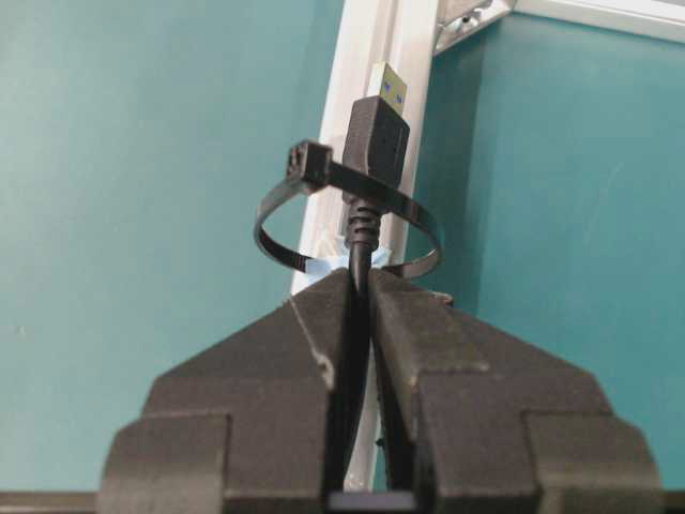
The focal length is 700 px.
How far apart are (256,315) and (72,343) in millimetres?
55

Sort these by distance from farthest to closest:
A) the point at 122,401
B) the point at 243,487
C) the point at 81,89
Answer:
the point at 81,89, the point at 122,401, the point at 243,487

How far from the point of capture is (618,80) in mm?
248

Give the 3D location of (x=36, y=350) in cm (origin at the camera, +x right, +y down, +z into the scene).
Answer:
(-8.9, 2.5, 20.6)

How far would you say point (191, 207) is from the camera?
22.3 centimetres

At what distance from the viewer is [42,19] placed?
0.789 feet

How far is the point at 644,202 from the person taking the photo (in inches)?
9.17

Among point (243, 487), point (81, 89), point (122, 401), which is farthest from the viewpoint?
point (81, 89)

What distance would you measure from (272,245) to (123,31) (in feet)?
0.398

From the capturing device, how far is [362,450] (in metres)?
0.184

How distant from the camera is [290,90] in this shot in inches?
9.38

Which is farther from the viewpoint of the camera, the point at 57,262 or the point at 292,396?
the point at 57,262

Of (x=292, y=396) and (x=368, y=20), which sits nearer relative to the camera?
(x=292, y=396)

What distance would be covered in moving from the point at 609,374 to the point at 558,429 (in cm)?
15.7

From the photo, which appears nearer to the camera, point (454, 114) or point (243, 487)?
point (243, 487)

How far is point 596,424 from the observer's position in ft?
0.234

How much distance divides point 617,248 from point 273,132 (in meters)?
0.119

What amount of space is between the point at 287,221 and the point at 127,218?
0.165ft

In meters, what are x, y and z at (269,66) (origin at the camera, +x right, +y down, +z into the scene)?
(-0.024, -0.069, 0.241)

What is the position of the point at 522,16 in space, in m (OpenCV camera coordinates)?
(0.067, -0.091, 0.254)

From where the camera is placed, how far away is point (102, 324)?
0.209 m

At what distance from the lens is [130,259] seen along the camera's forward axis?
0.708ft
